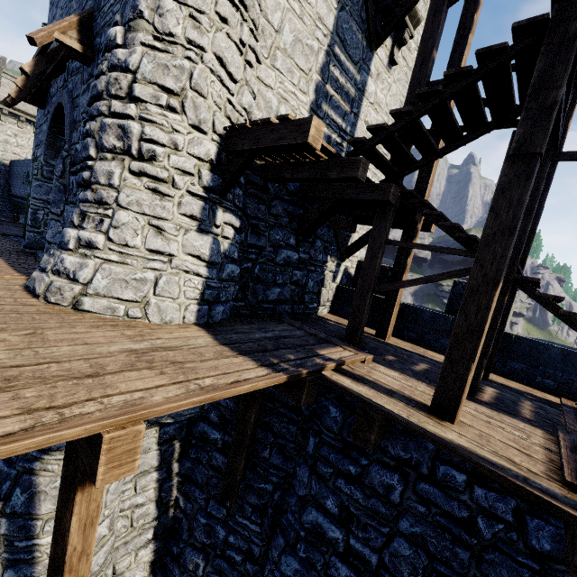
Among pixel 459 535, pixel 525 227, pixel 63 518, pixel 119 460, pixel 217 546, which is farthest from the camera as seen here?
pixel 217 546

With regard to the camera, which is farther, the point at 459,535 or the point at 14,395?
the point at 459,535

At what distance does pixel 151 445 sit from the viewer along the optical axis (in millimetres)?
5168

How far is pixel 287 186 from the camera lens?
22.7 feet

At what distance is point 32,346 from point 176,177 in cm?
300

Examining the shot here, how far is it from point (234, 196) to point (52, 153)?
705 centimetres

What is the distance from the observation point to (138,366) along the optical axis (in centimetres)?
322

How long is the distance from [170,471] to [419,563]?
432 centimetres

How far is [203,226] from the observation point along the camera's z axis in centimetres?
504

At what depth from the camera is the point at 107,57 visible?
4.67m

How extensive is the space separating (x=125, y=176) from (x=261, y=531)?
6.24m

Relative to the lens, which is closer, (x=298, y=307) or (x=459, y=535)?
(x=459, y=535)

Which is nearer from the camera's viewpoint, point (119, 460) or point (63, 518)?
point (119, 460)

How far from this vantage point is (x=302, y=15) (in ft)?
20.6

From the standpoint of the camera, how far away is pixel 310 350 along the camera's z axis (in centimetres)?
516

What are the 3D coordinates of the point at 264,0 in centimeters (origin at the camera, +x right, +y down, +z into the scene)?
(-46, -555, 556)

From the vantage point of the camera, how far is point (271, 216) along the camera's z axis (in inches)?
268

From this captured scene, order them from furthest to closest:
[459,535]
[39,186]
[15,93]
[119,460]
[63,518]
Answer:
[39,186] → [15,93] → [459,535] → [63,518] → [119,460]

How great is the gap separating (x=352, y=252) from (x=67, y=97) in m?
8.52

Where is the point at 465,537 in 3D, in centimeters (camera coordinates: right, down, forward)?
(204, 288, 333)

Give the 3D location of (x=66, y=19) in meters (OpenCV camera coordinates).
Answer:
(-4.17, -5.05, 5.41)

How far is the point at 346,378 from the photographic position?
4.48m

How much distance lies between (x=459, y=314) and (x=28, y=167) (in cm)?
2635
